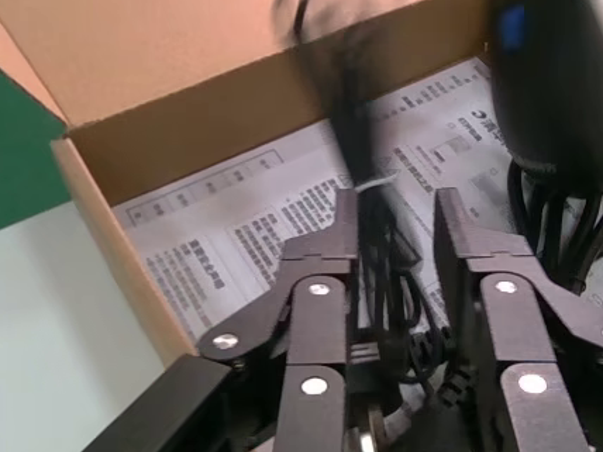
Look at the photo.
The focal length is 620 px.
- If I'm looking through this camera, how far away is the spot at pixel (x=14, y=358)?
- 9.7 in, roughly.
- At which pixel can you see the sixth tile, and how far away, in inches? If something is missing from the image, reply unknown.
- unknown
